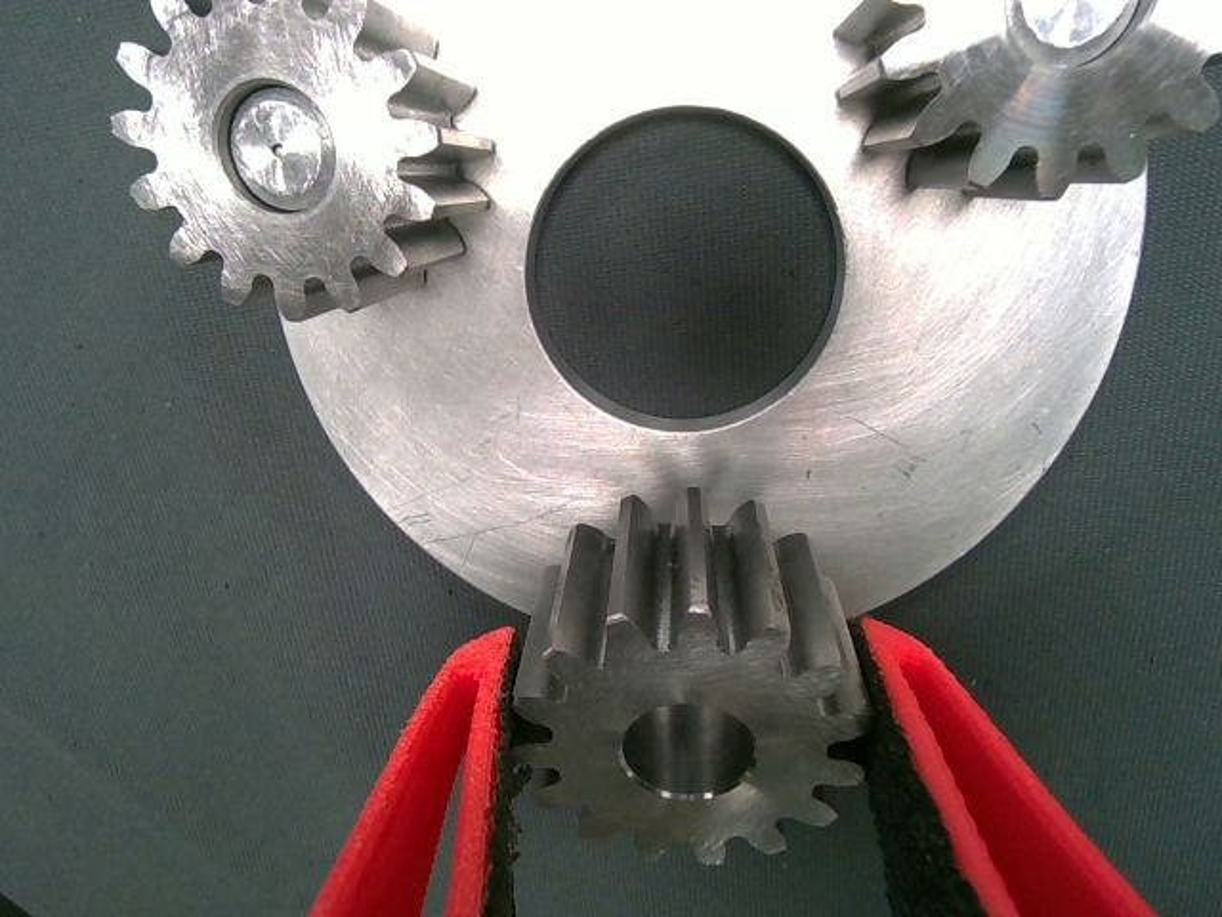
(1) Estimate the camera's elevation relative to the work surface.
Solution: The camera is at 12.5 cm.
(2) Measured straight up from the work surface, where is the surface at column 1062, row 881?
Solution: Its height is 7.7 cm.
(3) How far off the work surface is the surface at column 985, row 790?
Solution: Its height is 6.7 cm.
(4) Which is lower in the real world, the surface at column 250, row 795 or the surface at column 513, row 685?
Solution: It's the surface at column 250, row 795.
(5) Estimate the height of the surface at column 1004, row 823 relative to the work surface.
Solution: Its height is 7.0 cm.
